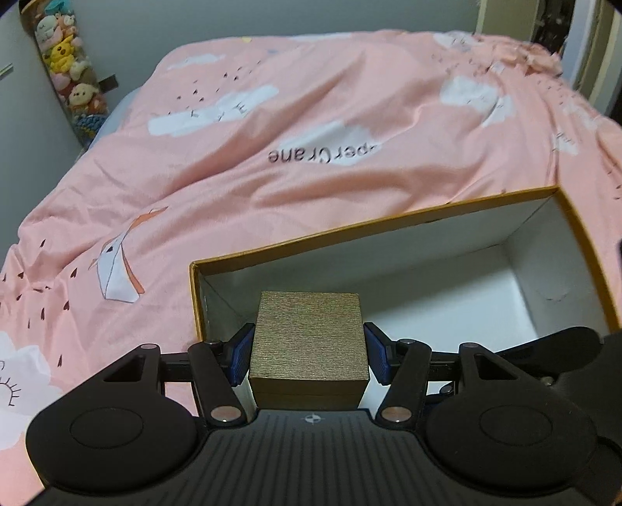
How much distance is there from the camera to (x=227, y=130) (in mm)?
345

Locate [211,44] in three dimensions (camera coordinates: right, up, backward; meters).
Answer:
(-0.312, 0.674, -0.680)

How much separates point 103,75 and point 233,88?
155.1cm

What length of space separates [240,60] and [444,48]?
58.5 centimetres

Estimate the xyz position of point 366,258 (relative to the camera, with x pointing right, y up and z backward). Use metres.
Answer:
(0.039, 0.002, -0.205)

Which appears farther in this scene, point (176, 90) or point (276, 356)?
point (176, 90)

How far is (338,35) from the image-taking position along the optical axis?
2.287 feet

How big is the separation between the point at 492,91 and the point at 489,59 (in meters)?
0.318

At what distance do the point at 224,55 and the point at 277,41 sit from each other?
0.576ft

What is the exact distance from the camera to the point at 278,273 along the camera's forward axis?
185mm

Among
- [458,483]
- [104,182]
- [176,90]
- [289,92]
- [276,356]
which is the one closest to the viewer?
[458,483]

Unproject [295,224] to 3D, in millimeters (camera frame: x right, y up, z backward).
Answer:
(-16, 37, -293)

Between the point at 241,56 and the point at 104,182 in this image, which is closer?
the point at 104,182

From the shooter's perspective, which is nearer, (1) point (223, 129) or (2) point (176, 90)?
(1) point (223, 129)

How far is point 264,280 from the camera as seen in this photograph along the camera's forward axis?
187mm

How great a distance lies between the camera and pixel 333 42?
1.405ft

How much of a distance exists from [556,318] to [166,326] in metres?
0.358

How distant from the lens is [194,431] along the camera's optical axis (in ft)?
0.173

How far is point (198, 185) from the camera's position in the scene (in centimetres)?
32.1

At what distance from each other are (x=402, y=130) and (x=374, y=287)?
25.8cm

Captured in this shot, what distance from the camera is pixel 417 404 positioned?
0.210 feet

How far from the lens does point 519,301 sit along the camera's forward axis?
0.835 ft

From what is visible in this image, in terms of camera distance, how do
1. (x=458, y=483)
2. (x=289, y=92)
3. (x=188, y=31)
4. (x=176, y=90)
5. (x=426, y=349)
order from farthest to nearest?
(x=188, y=31) > (x=176, y=90) > (x=289, y=92) > (x=426, y=349) > (x=458, y=483)
